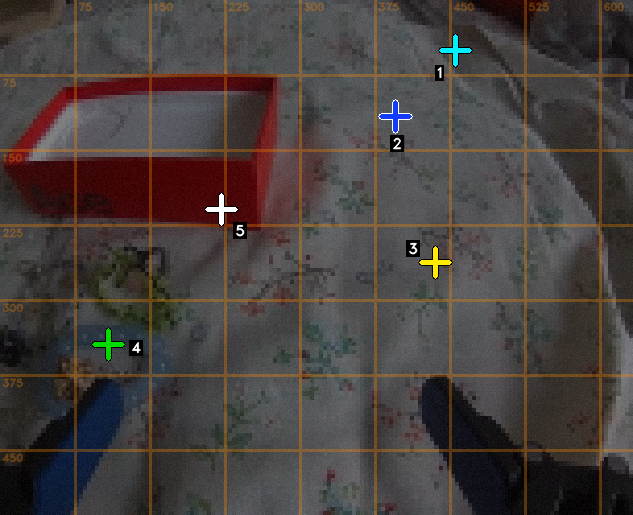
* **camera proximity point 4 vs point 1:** point 4
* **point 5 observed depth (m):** 0.198
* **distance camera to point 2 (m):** 0.292
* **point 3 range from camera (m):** 0.212
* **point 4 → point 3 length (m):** 0.196
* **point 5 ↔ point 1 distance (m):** 0.410
